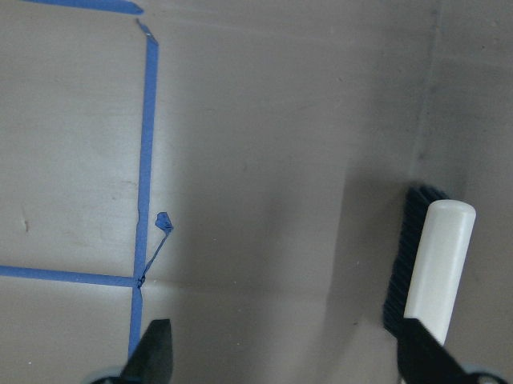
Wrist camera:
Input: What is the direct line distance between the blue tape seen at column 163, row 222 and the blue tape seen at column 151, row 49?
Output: ~5.9in.
